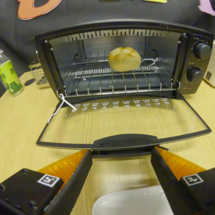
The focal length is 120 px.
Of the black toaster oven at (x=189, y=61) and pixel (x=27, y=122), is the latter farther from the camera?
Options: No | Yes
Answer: Yes
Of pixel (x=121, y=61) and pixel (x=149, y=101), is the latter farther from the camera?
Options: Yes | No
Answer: Yes
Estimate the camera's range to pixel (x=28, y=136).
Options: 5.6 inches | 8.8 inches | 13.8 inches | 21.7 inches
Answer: 8.8 inches
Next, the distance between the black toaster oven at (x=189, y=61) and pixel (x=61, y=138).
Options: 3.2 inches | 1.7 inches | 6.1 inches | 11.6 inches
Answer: 11.6 inches
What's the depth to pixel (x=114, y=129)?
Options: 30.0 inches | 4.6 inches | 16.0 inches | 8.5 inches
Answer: 8.5 inches
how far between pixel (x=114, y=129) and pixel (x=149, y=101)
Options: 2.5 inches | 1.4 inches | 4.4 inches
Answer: 4.4 inches
